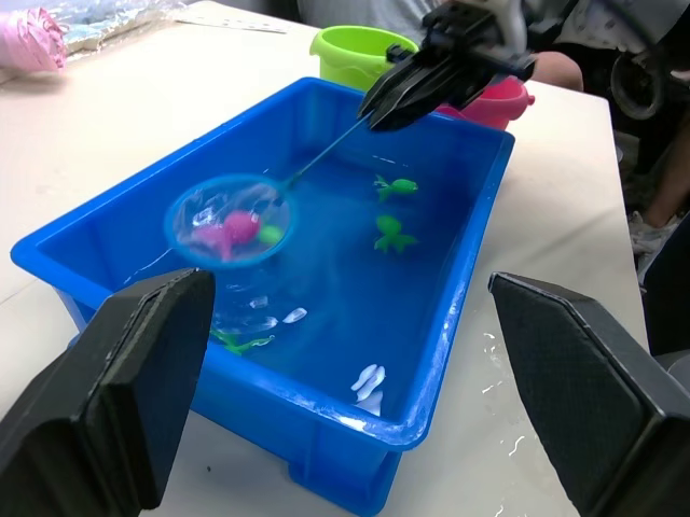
The range from the camera to pixel (127, 472) is 6.1 centimeters.
Of pixel (390, 446) and pixel (597, 459), the more remote from the camera is pixel (390, 446).
In this image, the depth of pixel (606, 41) is roughly 29.7 centimeters.
The camera depth at pixel (536, 290) is 8.0 centimeters.
